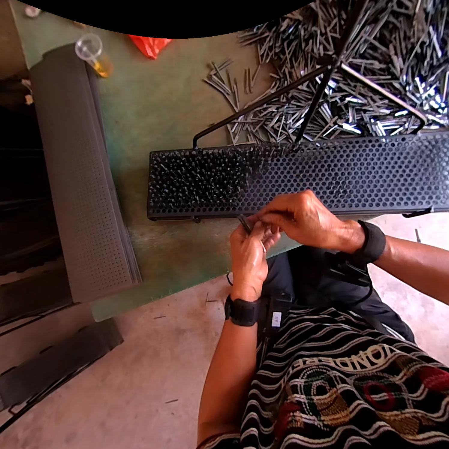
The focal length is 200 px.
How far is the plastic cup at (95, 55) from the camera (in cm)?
51.4
